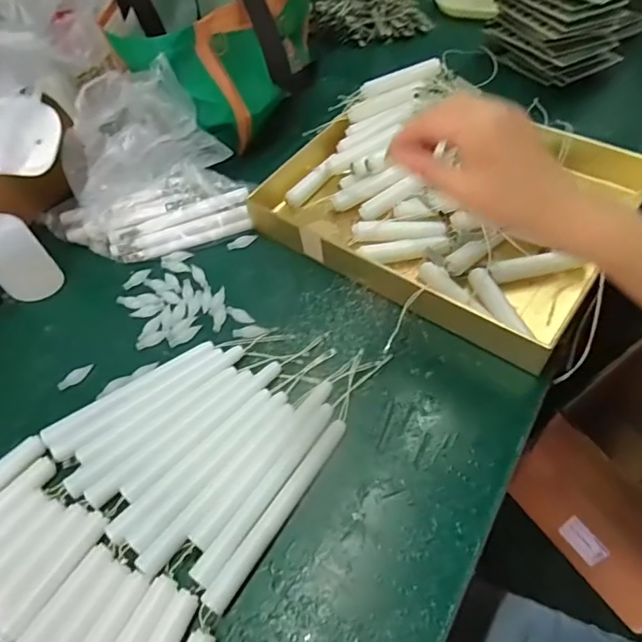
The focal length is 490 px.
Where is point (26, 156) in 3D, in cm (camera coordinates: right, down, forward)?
(-25.7, -14.3, 43.0)

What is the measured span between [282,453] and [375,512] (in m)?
0.080

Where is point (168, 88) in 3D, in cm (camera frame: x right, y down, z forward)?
(-14.5, -22.2, 47.2)

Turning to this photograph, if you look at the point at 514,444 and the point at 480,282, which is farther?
the point at 480,282

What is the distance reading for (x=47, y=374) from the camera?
447 mm

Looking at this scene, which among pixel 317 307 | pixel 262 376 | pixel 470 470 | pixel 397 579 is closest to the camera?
pixel 397 579

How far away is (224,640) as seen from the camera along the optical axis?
0.313 m

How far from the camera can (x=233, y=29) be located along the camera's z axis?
18.72 inches

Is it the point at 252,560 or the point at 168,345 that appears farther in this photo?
the point at 168,345

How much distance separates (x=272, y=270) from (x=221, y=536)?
0.246 meters

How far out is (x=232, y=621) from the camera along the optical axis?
31.9cm

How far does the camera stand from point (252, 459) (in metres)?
0.373

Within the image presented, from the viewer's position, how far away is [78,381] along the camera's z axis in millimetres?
435

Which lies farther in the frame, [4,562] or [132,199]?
[132,199]

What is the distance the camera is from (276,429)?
385mm

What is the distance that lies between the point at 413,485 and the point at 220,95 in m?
0.415

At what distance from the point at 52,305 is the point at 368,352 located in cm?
31.7

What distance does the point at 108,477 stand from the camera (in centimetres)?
37.1

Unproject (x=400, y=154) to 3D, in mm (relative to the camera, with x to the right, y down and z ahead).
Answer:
(54, -113, 336)

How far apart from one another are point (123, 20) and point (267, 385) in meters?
0.390

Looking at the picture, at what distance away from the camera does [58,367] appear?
1.471ft

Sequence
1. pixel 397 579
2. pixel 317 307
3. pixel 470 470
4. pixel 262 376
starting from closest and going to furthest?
pixel 397 579
pixel 470 470
pixel 262 376
pixel 317 307

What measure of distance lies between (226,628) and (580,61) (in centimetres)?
69.9
